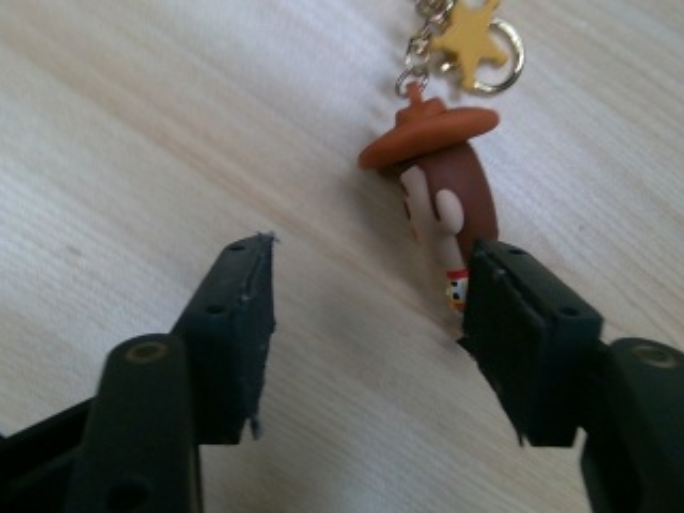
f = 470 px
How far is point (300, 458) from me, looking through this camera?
Point (300, 458) has a depth from the camera of 14 cm.
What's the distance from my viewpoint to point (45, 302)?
The camera sees point (45, 302) at a depth of 13 cm.
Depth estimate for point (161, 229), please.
Point (161, 229) lies at roughly 13 cm from the camera.
